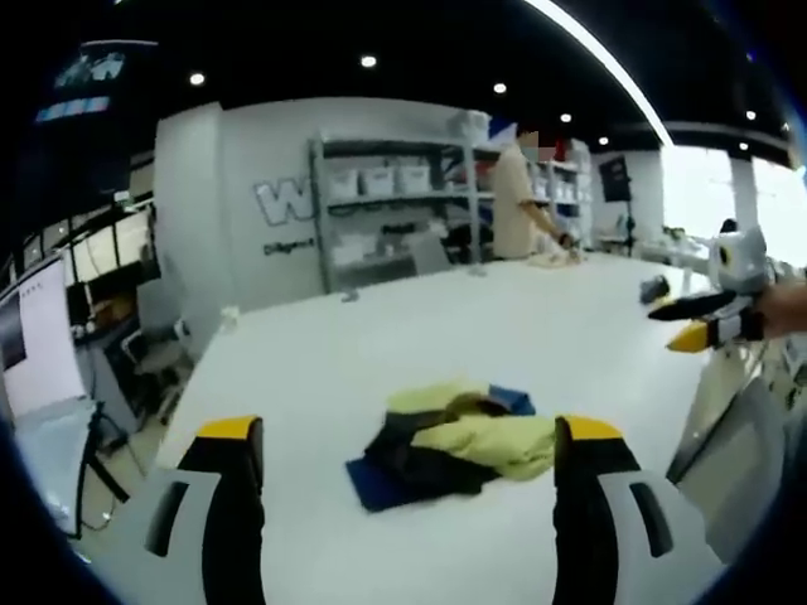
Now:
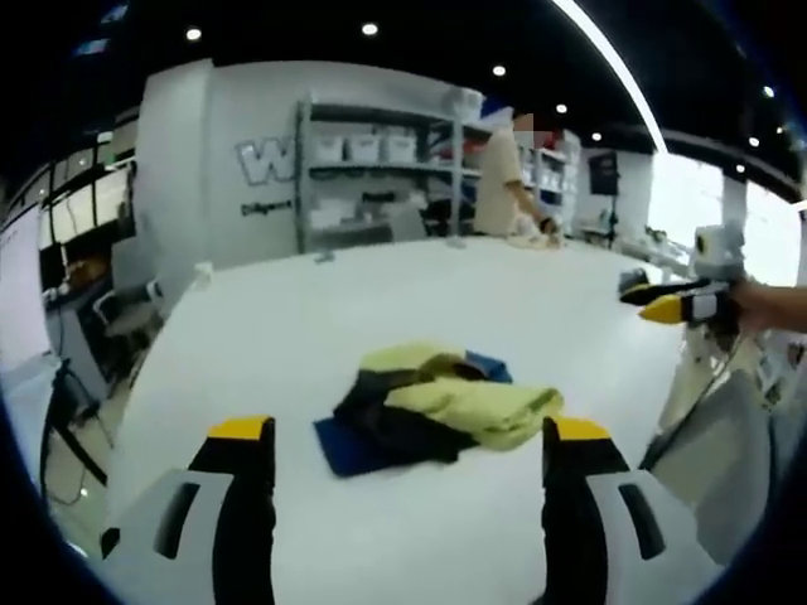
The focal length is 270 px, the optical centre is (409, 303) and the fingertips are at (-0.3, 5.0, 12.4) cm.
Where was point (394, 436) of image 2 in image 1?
[421, 473]
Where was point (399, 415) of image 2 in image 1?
[425, 454]
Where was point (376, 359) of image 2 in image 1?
[402, 401]
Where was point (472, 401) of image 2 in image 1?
[494, 436]
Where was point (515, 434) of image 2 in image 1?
[535, 464]
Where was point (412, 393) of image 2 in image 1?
[438, 433]
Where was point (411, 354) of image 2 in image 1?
[436, 395]
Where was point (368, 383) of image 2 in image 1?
[395, 425]
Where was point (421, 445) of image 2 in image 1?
[447, 479]
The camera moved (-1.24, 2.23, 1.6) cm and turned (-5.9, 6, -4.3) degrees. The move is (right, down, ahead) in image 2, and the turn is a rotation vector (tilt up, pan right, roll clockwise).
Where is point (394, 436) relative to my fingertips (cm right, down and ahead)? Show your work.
Same point in image 1: (421, 473)
Lens distortion: too large to triangulate
Depth: about 24.7 cm
Right of the camera: about -1.6 cm
Down from the camera: about 13.4 cm
Offset = (right, down, depth) - fingertips = (-1.6, 13.4, 24.7) - (-0.3, 5.0, 12.4) = (-1.3, 8.4, 12.3) cm
If I closed now, would that point be between the fingertips? no
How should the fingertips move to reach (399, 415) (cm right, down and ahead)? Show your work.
Same point in image 1: (425, 454)
Lens distortion: too large to triangulate
Depth: about 26.6 cm
Right of the camera: about -1.1 cm
Down from the camera: about 11.7 cm
Offset = (right, down, depth) - fingertips = (-1.1, 11.7, 26.6) - (-0.3, 5.0, 12.4) = (-0.8, 6.7, 14.2) cm
If I closed now, would that point be between the fingertips? no
